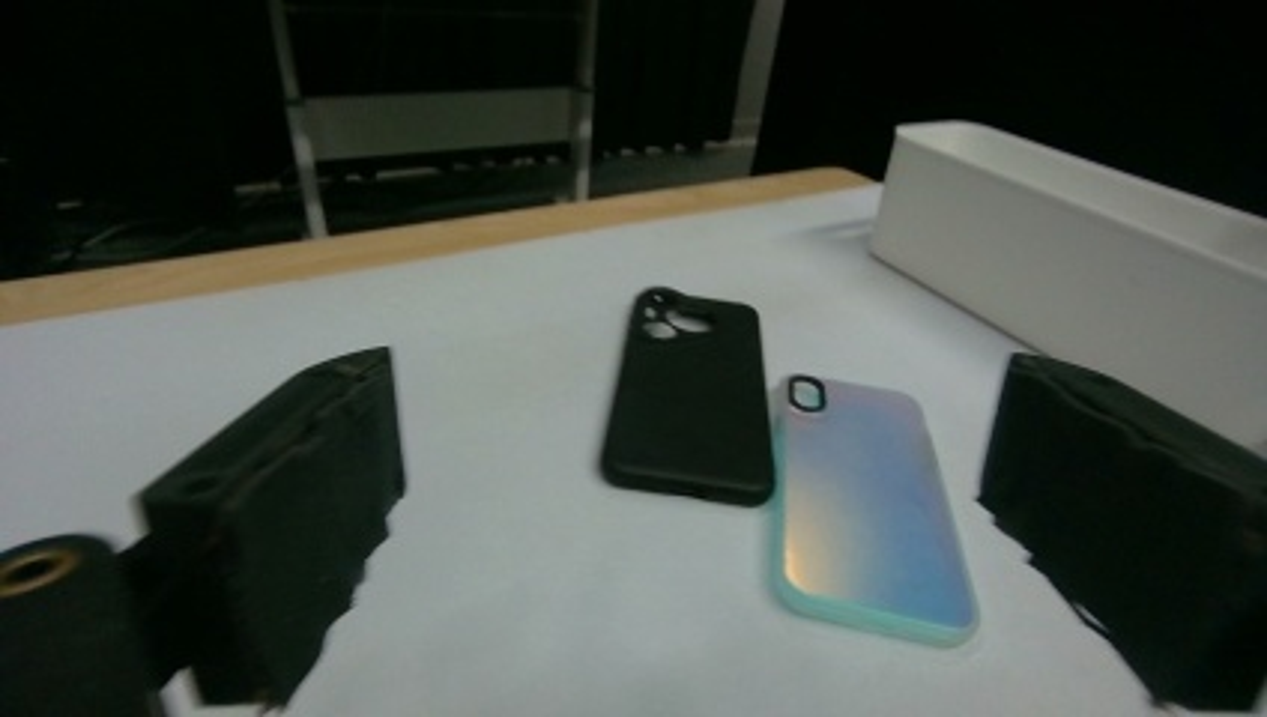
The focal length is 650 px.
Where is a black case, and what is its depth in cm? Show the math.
Pixel: (688, 425)
Edges: (618, 383), (766, 406)
Apparent span = sqrt((766 - 618)**2 + (406 - 383)**2) = 150 px
True span ~ 7.4 cm
Depth = focal length * true span / apparent span = 650 * 7.4 / 150 = 32.1 cm
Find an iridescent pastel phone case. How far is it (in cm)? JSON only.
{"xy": [868, 560], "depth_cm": 25.1}
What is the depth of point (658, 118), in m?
2.555
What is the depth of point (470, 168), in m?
2.261
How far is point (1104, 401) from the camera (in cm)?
7.9
